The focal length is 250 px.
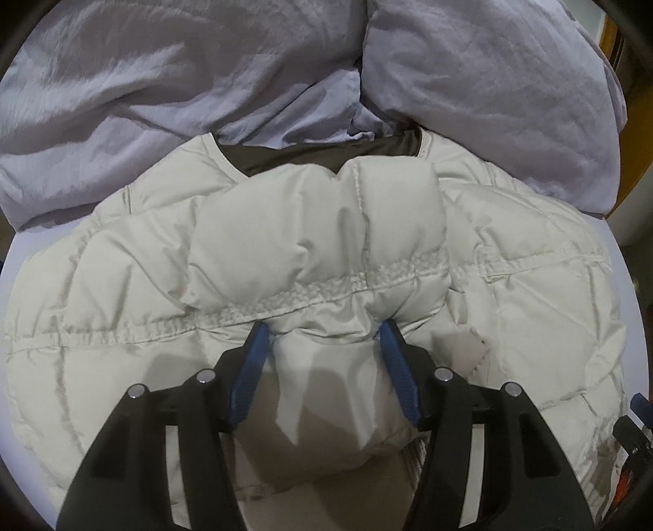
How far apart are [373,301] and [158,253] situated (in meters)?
0.11

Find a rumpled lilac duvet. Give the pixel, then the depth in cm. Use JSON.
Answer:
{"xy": [143, 94], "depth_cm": 14.6}

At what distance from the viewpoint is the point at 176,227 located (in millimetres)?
121

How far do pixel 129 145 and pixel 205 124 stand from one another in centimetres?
8.4

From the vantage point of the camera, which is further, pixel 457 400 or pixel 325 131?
pixel 325 131

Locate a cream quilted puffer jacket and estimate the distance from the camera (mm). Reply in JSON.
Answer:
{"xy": [123, 286], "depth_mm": 109}

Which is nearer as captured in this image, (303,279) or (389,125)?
(303,279)

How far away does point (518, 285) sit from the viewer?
136 millimetres

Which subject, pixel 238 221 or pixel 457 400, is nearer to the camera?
pixel 457 400

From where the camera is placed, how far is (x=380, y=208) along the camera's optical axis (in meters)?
0.10

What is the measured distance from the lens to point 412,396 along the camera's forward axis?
0.224 ft

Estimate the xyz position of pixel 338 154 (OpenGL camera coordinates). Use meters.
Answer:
(0.011, 0.096, -0.201)

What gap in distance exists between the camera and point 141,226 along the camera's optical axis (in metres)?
0.12

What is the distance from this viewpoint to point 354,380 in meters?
0.10

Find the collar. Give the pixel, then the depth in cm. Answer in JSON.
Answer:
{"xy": [294, 157], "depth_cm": 19.4}

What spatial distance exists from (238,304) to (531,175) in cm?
34.7

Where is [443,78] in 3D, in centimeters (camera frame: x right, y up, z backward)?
(11.3, 18.1, -17.2)

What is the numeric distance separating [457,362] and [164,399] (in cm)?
12.9

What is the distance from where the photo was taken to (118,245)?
4.56 inches

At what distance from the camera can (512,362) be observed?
0.11 metres
